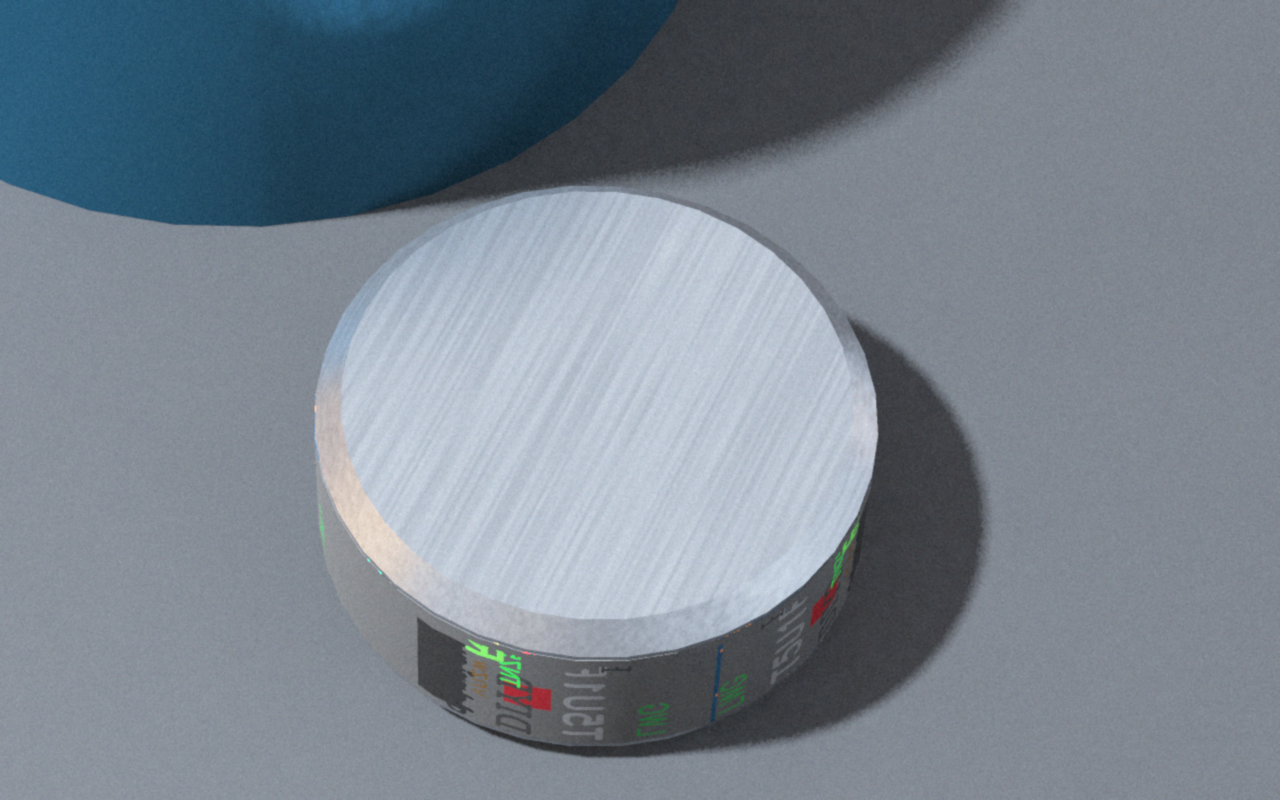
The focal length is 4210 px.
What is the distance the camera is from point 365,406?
0.629 metres

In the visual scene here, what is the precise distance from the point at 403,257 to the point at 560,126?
0.066 meters

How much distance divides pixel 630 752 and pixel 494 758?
2.1 centimetres

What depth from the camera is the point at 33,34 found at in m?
0.652

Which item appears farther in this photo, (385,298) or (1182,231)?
(1182,231)

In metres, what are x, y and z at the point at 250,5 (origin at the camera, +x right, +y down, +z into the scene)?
(-0.059, -0.060, 0.639)

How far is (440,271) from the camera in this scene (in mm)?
643

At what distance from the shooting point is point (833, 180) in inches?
27.53

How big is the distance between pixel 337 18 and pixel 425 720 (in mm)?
108

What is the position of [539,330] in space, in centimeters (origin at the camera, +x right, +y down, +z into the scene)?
(-1.5, -1.1, 63.8)

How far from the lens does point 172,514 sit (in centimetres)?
65.9

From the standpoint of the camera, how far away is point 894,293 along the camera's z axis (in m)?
0.687

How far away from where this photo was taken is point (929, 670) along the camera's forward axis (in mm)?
648

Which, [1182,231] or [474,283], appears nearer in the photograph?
[474,283]

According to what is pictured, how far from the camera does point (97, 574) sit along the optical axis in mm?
652

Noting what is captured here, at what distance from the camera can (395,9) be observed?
0.648 m

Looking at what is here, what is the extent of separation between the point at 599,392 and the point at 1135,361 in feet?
0.327

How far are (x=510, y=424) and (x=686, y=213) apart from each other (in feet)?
0.156

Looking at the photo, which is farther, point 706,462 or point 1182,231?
point 1182,231

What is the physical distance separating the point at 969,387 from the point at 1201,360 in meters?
0.038

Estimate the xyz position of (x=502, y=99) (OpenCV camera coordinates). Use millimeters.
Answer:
(-22, -49, 683)
